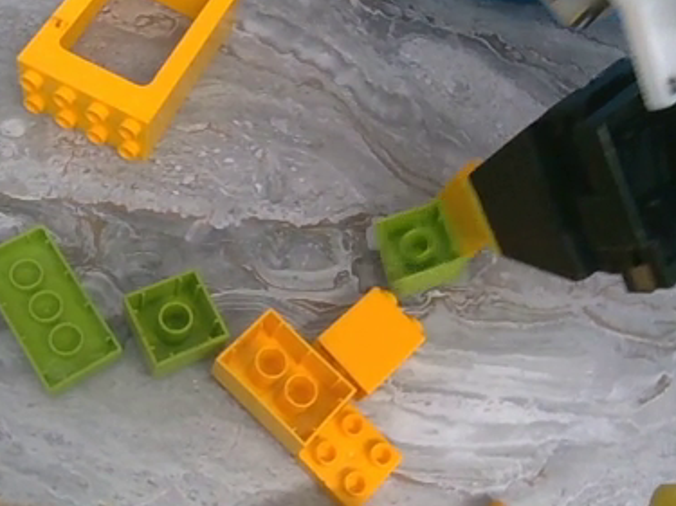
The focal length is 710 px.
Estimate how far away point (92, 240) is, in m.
0.308
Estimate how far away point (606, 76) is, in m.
0.236
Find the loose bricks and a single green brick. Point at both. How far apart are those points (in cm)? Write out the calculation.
Loose bricks: pixel (282, 371), depth ≈ 27.8 cm
Single green brick: pixel (417, 245), depth ≈ 31.3 cm
Offset across the image ≈ 7.8 cm
Depth offset = 31.3 - 27.8 = 3.5 cm
Total distance = sqrt(offset across the image^2 + depth offset^2) = sqrt(7.8^2 + 3.5^2) = 8.5 cm
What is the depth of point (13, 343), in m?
0.282
